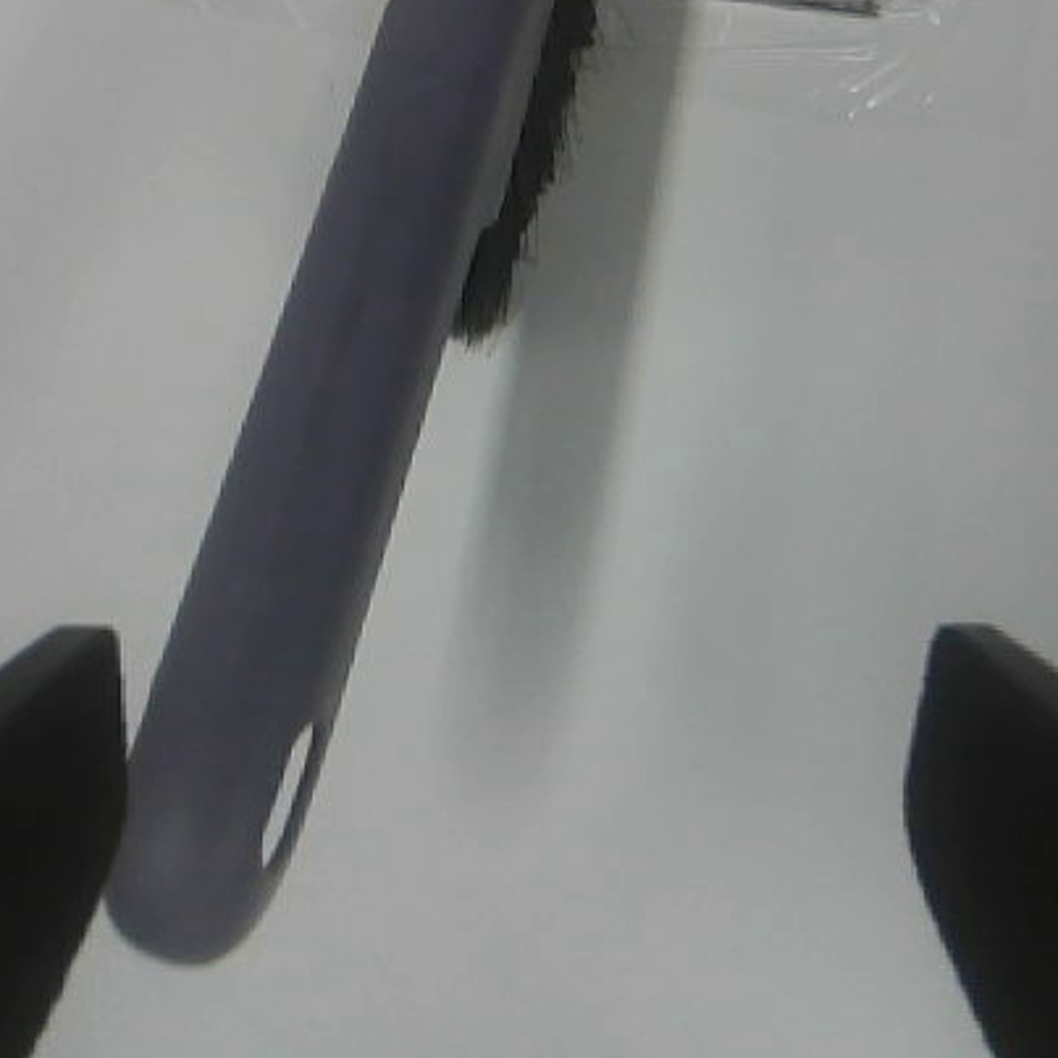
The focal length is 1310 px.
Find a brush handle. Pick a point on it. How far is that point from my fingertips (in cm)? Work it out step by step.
Where the fingertips would meet: pixel (522, 724), depth: about 12.0 cm
Brush handle: pixel (271, 613), depth: about 20.5 cm
Forward = object depth - fingertip depth = 20.5 - 12.0 = 8.5 cm
Right of the fingertips: about -3.9 cm
Down from the fingertips: about 0.5 cm
Distance = sqrt(forward^2 + right^2 + down^2) = sqrt(8.5^2 + (-3.9)^2 + 0.5^2) = 9.4 cm
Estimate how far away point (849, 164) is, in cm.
35.5
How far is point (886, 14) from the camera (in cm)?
36.4
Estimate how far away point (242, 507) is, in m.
0.213
